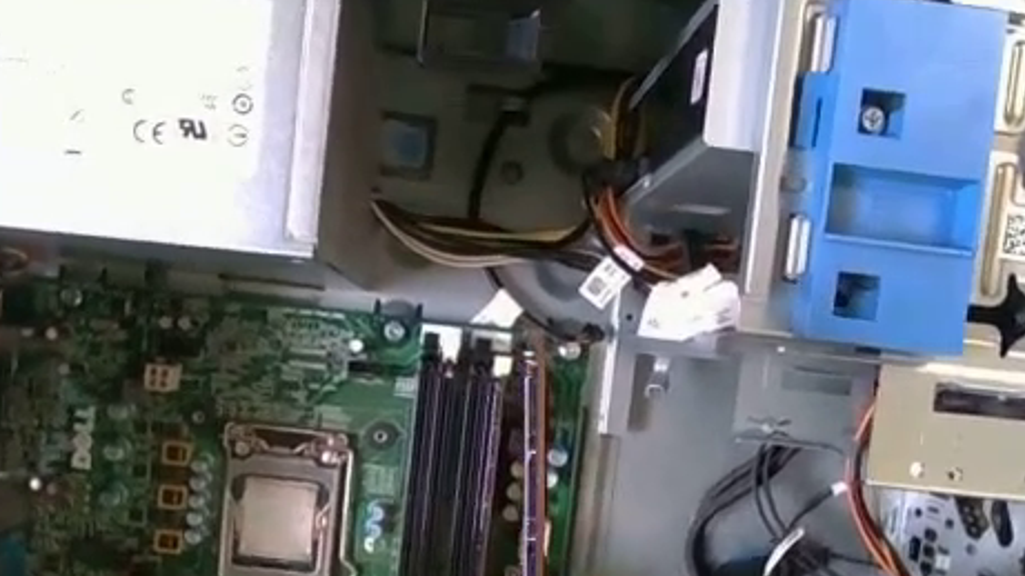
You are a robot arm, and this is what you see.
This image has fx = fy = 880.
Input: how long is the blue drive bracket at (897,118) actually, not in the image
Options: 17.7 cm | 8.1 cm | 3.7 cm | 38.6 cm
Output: 8.1 cm
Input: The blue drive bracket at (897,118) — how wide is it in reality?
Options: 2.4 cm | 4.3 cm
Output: 4.3 cm
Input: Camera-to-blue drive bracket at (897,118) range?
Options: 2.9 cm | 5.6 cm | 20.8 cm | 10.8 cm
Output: 20.8 cm
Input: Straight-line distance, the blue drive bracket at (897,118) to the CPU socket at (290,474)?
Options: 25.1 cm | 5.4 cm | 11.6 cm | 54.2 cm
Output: 25.1 cm
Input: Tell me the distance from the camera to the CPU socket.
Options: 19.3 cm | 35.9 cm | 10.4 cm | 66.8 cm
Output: 35.9 cm
